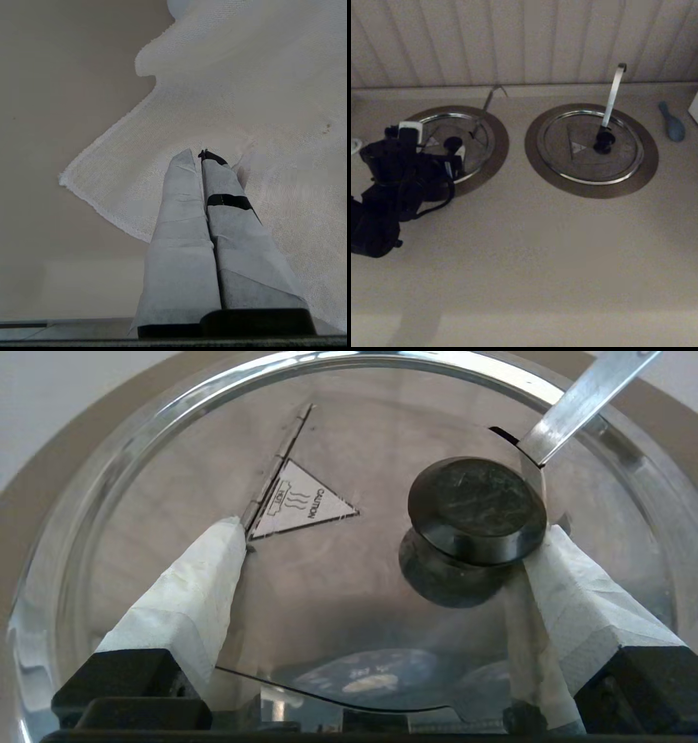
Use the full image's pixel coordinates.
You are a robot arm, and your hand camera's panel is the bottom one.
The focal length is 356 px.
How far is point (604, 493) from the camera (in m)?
0.15
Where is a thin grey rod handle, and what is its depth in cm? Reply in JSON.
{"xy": [578, 402], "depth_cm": 14.5}
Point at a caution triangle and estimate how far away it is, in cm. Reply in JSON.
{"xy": [302, 501], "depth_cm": 15.3}
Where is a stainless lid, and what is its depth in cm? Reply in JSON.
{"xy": [353, 449], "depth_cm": 16.8}
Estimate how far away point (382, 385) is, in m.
0.19
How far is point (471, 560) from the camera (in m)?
0.11
